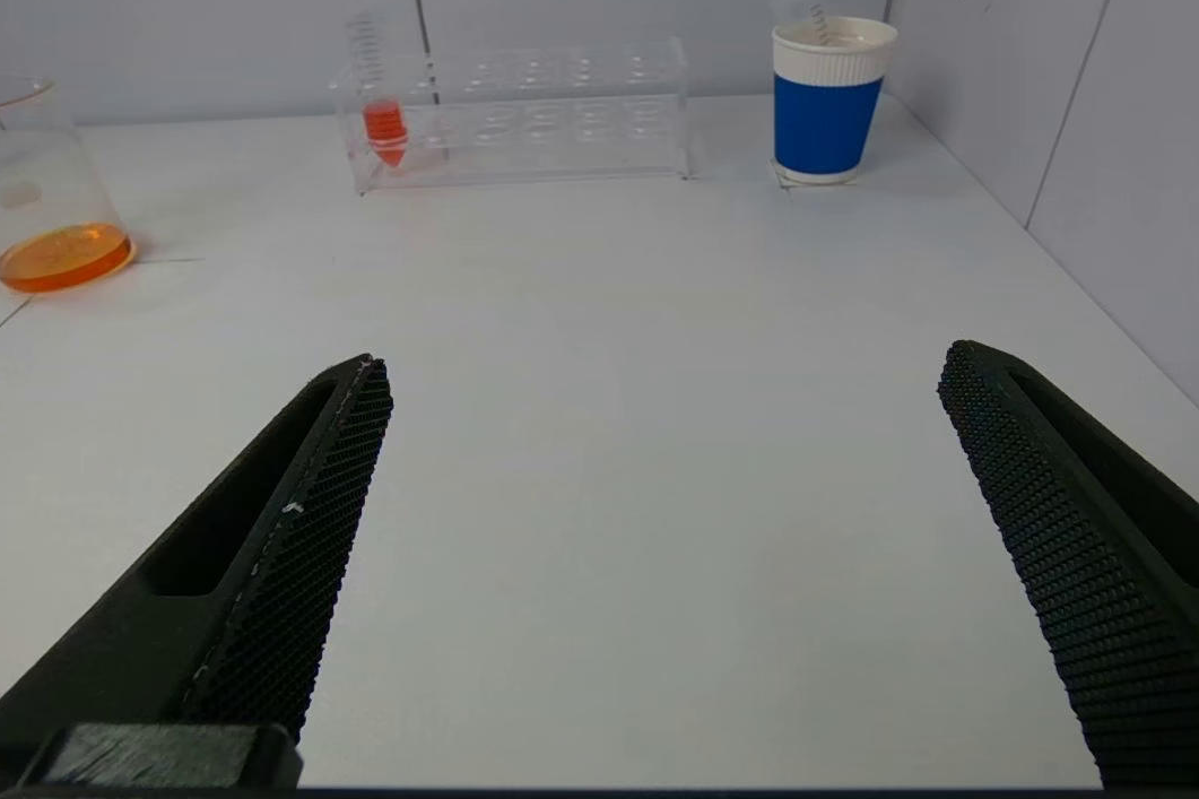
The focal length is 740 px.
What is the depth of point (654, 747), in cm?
21.4
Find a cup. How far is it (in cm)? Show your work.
Location: (826, 74)
Opposite edges: (774, 100), (876, 100)
Size in the image = 876 - 774 = 102 px
True size ≈ 6.3 cm
Distance = focal length · true size / size in the image = 740 · 6.3 / 102 = 45.7 cm
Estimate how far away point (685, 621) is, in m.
0.247
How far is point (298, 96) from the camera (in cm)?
66.0
